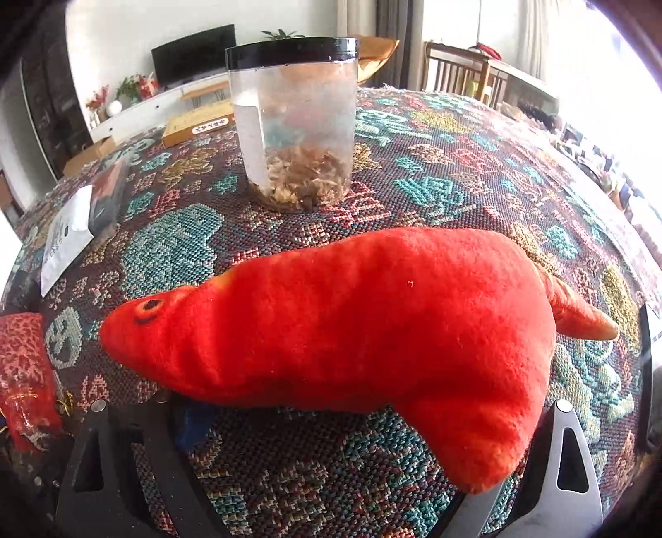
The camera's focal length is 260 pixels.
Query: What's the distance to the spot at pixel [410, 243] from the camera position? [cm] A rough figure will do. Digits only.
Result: 6
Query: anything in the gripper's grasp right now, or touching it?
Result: can't tell for sure; a red plush toy is right by the jaws
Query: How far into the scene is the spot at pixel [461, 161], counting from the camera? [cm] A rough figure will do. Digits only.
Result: 24
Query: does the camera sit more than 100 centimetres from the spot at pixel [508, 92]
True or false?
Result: True
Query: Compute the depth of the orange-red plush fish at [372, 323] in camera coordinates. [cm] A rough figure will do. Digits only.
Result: 6
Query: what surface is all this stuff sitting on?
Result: It's on a table covered with a multicolored patterned woven cloth.
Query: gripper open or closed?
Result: open
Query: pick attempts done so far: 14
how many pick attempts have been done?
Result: 14 pick attempts
